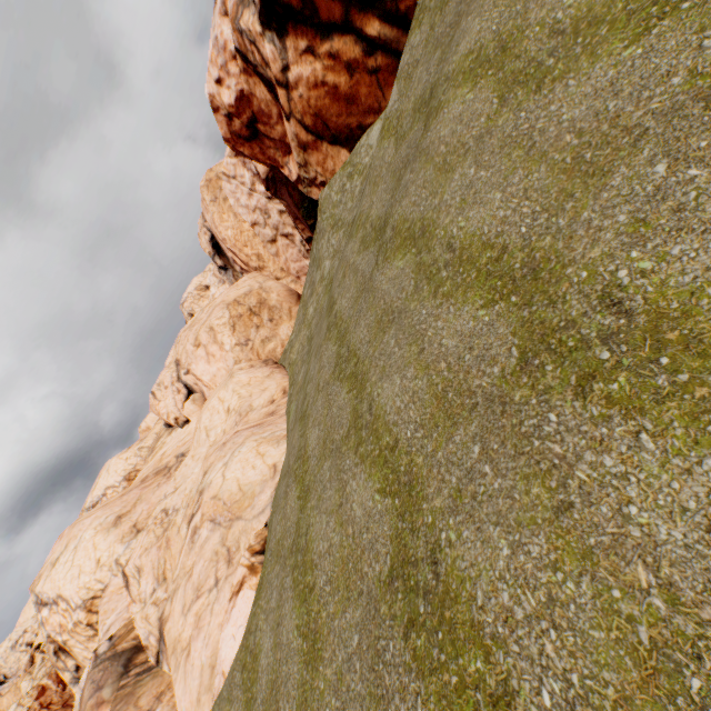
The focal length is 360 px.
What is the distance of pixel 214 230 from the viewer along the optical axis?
7181cm

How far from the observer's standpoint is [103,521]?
88.8ft

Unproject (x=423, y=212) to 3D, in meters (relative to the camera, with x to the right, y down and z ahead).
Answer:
(1.34, -2.80, 6.96)

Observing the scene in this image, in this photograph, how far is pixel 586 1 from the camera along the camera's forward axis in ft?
15.1

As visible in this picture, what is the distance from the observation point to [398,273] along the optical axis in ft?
23.8

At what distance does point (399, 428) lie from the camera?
5426 millimetres

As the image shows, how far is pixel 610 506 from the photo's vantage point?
8.28ft

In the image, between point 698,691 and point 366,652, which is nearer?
point 698,691

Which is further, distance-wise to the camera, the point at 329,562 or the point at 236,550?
the point at 236,550

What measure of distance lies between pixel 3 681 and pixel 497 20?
422ft

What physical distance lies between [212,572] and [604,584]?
13.6 meters

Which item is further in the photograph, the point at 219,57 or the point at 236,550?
the point at 219,57

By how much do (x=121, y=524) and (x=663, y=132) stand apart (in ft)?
111

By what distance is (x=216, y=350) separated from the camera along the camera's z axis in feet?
106

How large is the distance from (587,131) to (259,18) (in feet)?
72.2

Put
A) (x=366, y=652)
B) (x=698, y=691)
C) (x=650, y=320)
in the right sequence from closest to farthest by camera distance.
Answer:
(x=698, y=691) < (x=650, y=320) < (x=366, y=652)

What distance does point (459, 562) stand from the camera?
11.3ft

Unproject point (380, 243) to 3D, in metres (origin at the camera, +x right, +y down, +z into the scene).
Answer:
(0.65, -2.92, 9.29)

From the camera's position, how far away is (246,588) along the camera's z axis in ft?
32.1

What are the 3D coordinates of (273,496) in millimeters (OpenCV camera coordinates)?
(-3033, 5219, 13203)

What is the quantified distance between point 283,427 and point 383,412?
12.4 metres

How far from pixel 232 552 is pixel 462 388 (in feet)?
39.0

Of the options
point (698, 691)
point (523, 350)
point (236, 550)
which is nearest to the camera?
point (698, 691)
